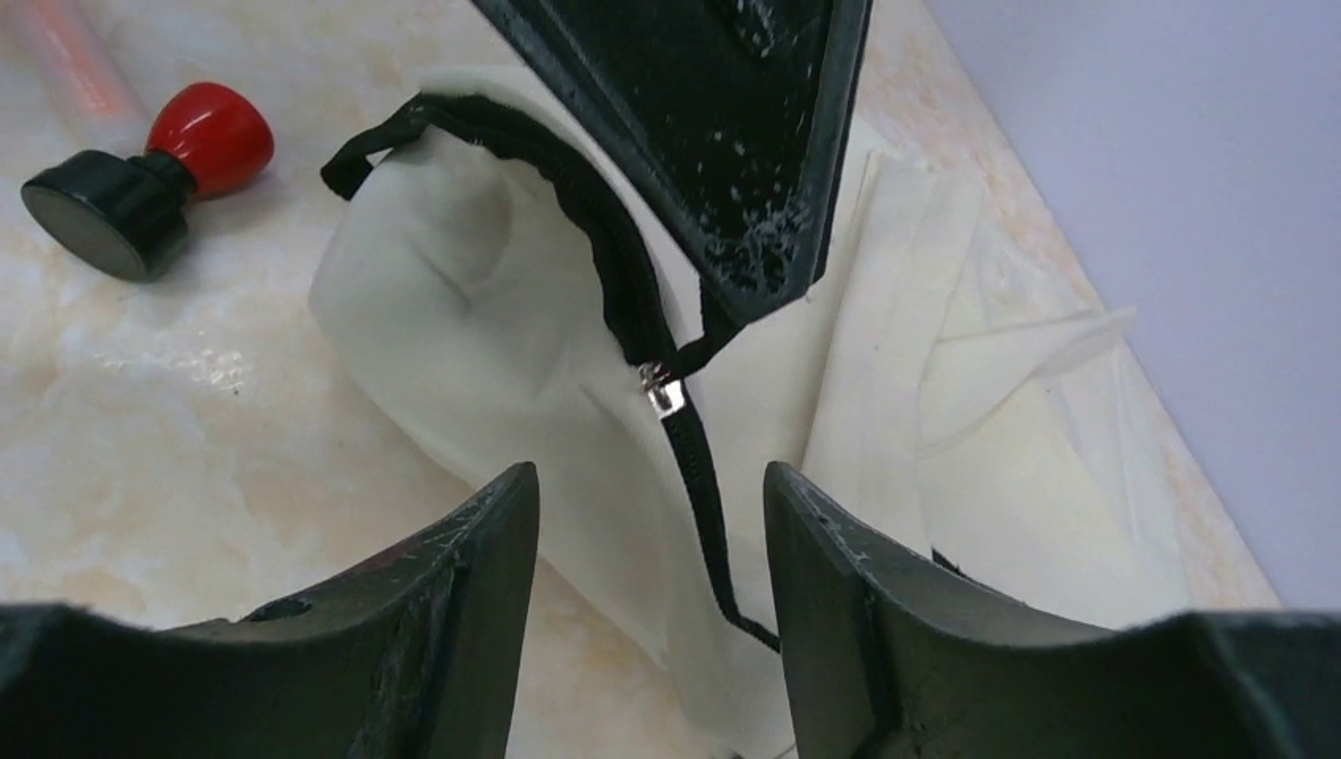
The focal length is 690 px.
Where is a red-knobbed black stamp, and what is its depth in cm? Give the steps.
Pixel: (144, 177)
Opposite edges: (63, 245), (267, 128)
Apparent size = sqrt((267 - 63)^2 + (245 - 128)^2) = 235 px
True size ≈ 7.9 cm
Distance from the camera = focal length * true size / apparent size = 690 * 7.9 / 235 = 23.2 cm
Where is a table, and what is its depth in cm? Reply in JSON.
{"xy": [160, 411], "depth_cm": 23.2}
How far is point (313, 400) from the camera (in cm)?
25.6
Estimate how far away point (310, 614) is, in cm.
7.2
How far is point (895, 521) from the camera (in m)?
0.195
